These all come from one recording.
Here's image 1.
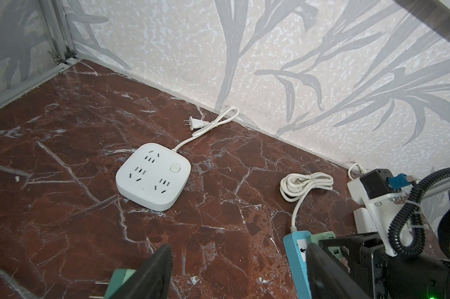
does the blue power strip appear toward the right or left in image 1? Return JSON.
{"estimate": "right"}

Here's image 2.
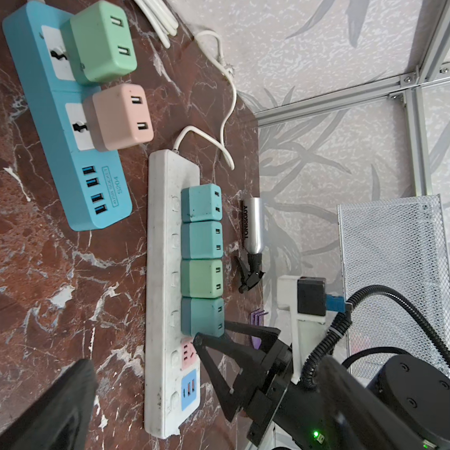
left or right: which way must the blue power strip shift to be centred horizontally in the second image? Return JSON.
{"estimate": "right"}

